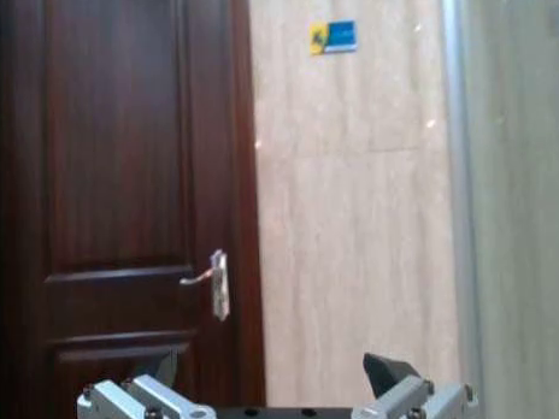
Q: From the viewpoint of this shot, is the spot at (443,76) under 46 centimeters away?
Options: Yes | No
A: No
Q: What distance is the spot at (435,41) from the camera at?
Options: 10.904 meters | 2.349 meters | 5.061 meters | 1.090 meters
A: 1.090 meters
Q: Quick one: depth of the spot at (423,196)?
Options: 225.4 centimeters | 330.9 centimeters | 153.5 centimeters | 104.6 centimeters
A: 104.6 centimeters
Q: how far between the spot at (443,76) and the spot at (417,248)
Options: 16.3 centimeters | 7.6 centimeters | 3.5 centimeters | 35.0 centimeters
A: 35.0 centimeters
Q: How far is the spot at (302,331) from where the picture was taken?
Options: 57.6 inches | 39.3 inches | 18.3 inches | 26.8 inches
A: 39.3 inches
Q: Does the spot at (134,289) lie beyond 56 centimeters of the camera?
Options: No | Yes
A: Yes
